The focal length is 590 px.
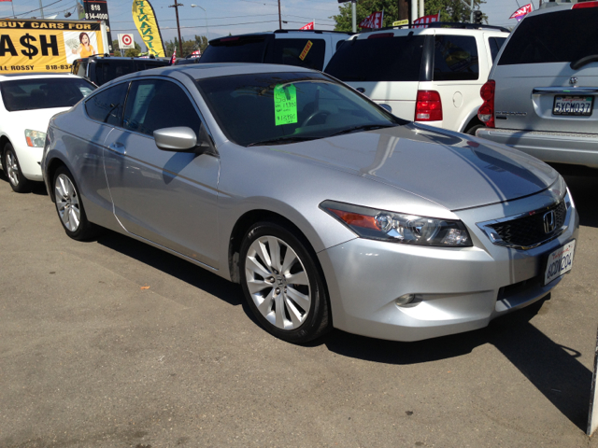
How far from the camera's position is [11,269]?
509 cm

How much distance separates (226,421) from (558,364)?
1798 mm

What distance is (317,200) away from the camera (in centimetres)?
315

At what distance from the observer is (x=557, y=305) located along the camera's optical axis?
3.87m

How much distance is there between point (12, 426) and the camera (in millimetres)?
2863

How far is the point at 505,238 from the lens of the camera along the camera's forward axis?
3020 mm

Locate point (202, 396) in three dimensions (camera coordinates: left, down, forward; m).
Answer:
(0.50, 0.89, 3.04)

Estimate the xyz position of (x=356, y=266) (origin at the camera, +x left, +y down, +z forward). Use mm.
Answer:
(-290, 215, 2967)

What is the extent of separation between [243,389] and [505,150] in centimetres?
239

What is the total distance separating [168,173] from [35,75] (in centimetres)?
606

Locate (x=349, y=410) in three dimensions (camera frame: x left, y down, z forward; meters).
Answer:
(-0.25, 0.91, 2.87)

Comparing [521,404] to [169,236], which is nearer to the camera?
[521,404]

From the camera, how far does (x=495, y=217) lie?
301cm

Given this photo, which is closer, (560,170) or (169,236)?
(169,236)

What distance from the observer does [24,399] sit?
309 cm

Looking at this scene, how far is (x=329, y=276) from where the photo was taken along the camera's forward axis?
307 centimetres

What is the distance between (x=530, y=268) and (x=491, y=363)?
0.57 metres

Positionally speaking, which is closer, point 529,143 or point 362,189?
point 362,189

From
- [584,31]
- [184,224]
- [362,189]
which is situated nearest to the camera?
[362,189]

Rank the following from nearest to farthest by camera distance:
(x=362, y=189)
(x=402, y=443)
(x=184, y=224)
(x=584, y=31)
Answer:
(x=402, y=443), (x=362, y=189), (x=184, y=224), (x=584, y=31)

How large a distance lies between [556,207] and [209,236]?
6.97 feet

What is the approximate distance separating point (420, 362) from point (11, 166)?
22.5 ft

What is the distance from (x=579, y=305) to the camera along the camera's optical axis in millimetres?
3854
